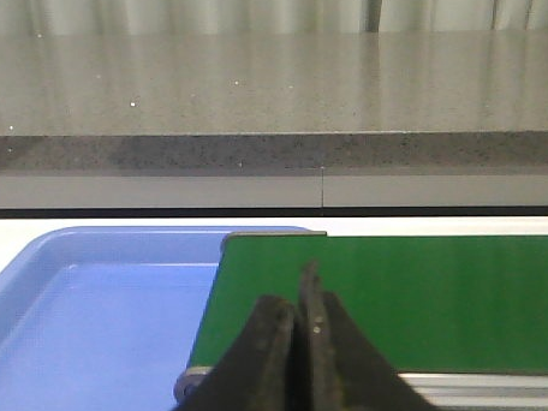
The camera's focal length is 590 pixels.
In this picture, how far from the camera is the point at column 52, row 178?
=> 0.625 m
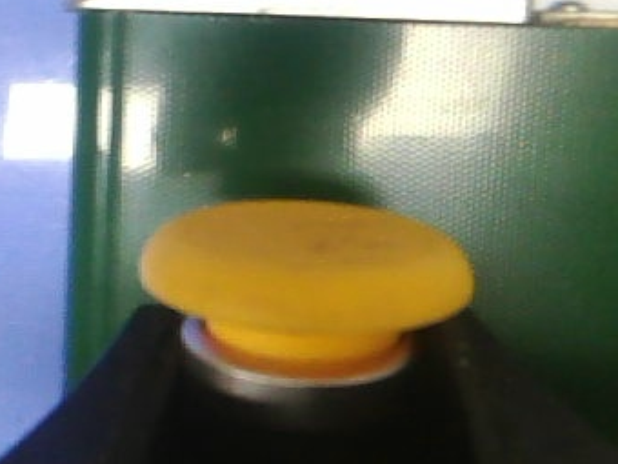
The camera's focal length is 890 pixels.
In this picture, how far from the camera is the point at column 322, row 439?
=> 0.110 m
